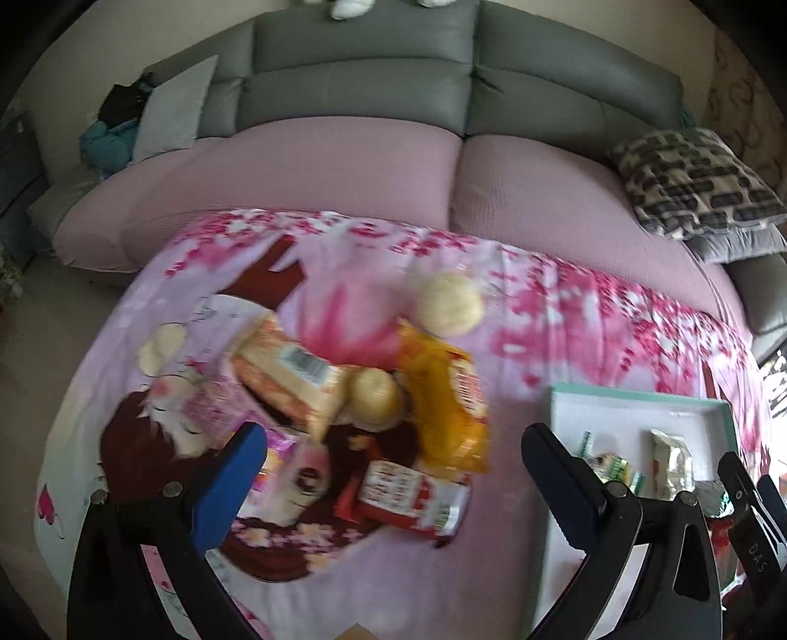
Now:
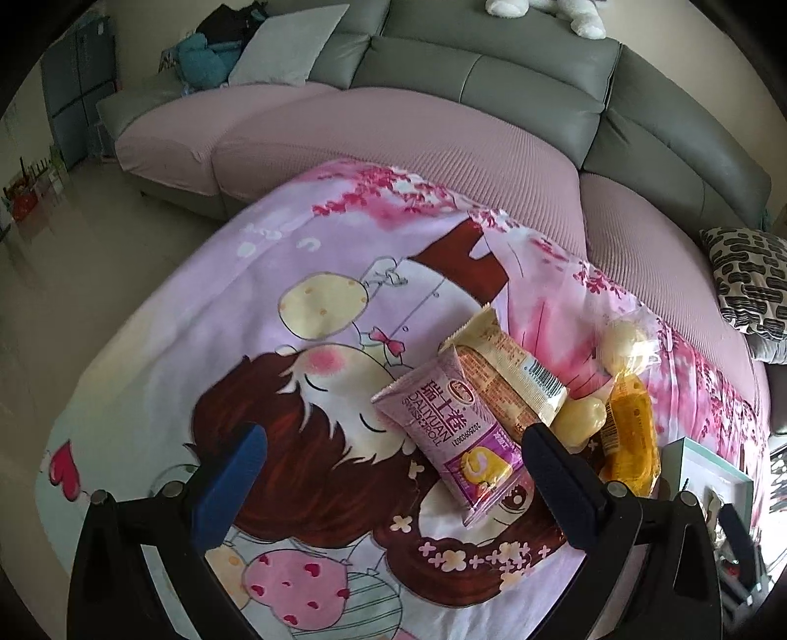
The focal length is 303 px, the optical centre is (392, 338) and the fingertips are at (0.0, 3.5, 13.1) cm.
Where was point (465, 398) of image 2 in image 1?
[222, 395]
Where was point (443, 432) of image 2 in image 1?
[207, 424]
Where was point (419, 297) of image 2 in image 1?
[220, 322]
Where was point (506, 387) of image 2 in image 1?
[270, 379]
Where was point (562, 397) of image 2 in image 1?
[335, 376]
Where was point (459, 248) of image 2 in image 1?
[264, 266]
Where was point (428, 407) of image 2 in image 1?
[200, 407]
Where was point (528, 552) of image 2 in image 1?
[333, 535]
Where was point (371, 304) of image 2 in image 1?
[188, 339]
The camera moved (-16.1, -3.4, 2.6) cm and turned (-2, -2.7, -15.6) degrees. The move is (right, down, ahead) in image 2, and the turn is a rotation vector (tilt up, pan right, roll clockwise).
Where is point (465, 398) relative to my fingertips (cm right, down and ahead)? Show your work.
Match in image 1: (222, 395)
Lens distortion: too large to triangulate
Estimated depth ≈ 17.2 cm
Right of the camera ≈ 4.3 cm
Down from the camera ≈ 3.5 cm
Offset = (right, down, depth) - fingertips = (4.3, 3.5, 17.2) - (0.0, 3.5, 13.1) = (4.3, 0.0, 4.1) cm
If I closed now, would that point be between the fingertips? no
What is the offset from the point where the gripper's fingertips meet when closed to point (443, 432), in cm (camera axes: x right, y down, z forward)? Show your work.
Match in image 1: (207, 424)
Lens distortion: too large to triangulate
Estimated depth ≈ 16.4 cm
Right of the camera ≈ 2.9 cm
Down from the camera ≈ 5.3 cm
Offset = (right, down, depth) - fingertips = (2.9, 5.3, 16.4) - (0.0, 3.5, 13.1) = (2.9, 1.8, 3.3) cm
If I closed now, would that point be between the fingertips? no
